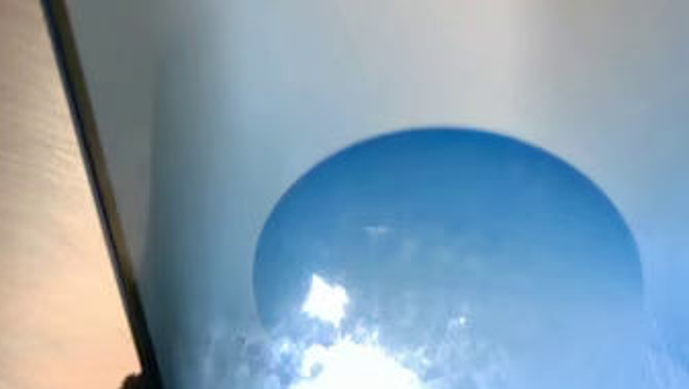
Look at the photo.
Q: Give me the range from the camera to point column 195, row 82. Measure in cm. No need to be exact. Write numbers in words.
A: Seven centimetres.
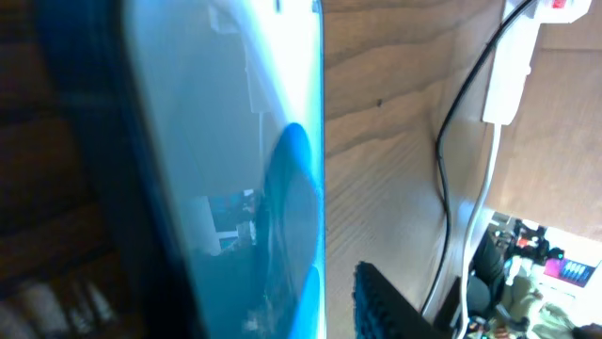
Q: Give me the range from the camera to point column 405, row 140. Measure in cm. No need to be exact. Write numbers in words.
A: Eighteen centimetres.
